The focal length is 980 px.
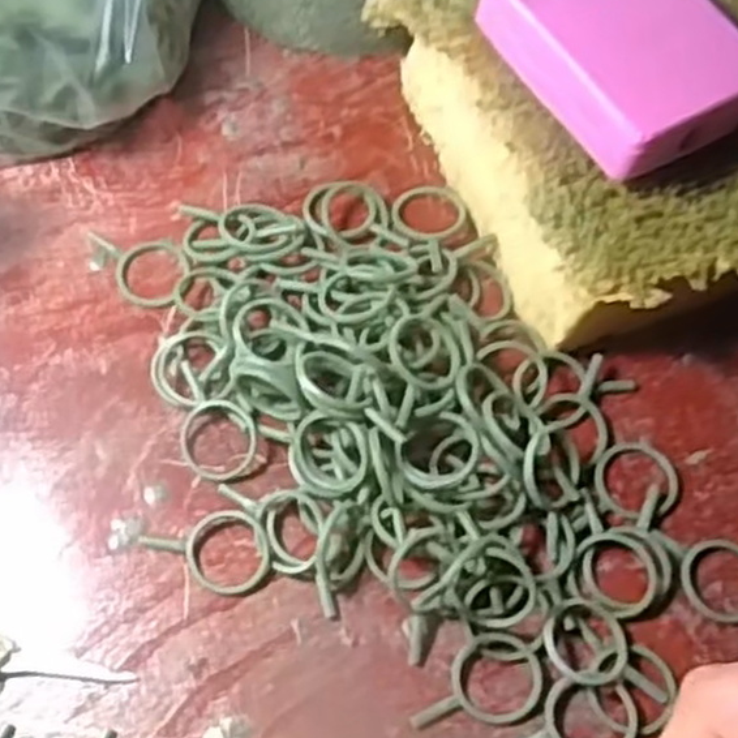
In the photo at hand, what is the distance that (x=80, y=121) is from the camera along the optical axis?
298mm

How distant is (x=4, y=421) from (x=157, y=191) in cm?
8.8

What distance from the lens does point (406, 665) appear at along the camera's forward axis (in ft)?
0.829

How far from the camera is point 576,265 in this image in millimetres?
268

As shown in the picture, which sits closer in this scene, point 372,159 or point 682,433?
point 682,433

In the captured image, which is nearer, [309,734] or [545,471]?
[309,734]

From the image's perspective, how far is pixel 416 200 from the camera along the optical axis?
316 millimetres

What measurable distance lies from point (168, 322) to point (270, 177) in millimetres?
60

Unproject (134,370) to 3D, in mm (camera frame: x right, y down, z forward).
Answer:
(-68, 1, 281)

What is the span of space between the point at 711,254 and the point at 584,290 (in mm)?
33

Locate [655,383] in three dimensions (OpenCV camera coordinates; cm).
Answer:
(8.2, 0.5, 29.7)

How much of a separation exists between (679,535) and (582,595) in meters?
0.033

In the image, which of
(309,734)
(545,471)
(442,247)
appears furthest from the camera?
(442,247)

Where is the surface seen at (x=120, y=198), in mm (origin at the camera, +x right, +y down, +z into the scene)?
(-78, -53, 306)

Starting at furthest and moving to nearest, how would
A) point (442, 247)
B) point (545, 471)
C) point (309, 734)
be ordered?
point (442, 247)
point (545, 471)
point (309, 734)

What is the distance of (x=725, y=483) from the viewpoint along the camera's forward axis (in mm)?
285

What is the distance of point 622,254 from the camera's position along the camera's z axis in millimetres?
267

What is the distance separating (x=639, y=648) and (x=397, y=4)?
195 mm

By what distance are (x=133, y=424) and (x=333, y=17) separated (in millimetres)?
148

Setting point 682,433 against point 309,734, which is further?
point 682,433

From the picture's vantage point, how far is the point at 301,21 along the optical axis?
32.7 cm

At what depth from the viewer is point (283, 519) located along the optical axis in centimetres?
26.6

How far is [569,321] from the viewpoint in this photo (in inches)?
11.06
